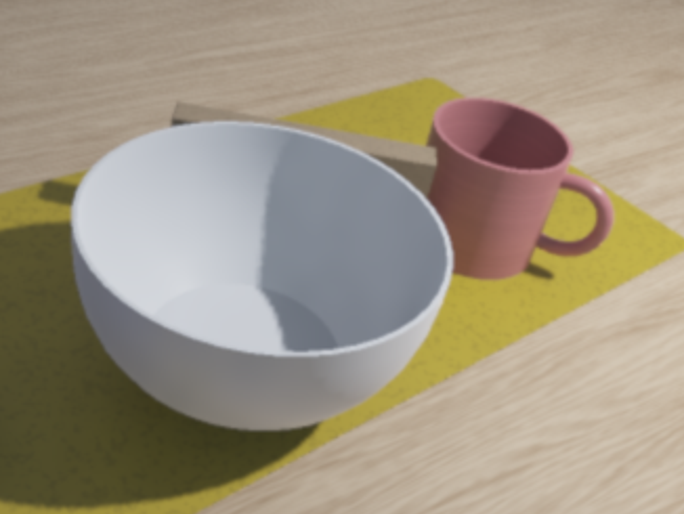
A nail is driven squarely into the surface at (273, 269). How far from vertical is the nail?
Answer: 45°.
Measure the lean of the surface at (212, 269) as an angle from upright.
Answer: 46°.
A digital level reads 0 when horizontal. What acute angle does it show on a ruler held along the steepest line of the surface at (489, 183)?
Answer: 90°.
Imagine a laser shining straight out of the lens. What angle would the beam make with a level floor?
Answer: 37°.
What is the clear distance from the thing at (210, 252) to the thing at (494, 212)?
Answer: 6.6 centimeters.
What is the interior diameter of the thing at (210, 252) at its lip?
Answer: 17.4 centimeters.
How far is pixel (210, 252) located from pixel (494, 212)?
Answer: 16.7 centimeters.
